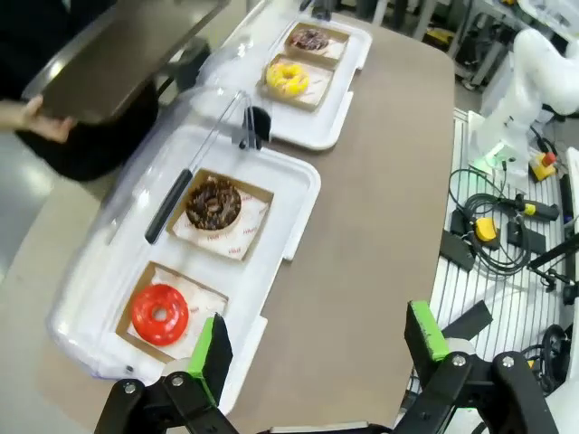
Taking the brown box located at column 336, row 36 as the reference point, is the chocolate donut located at column 213, row 203 to the right or to the left in the picture?
Answer:
Left
Is the chocolate donut located at column 213, row 203 narrow enough to fit between gripper fingers opened all the way to 1.5 inches? Reply YES or NO.
Answer:
NO
Which 3D move takes the chocolate donut located at column 213, row 203 to the red donut located at column 161, row 297, stated as camera left/right, up/down and forward/back distances? I need it in inches.
Answer:
2.6 inches to the left / 5.7 inches down / 3.0 inches back
quick depth q: does the red donut located at column 161, row 297 need to go farther from the cam or closer to the cam to get to the brown box located at column 336, row 36?
Answer:
Farther
Up or down in the image: which way must the brown box located at column 336, row 36 move to reach the red donut located at column 161, row 297?
Answer:
Down
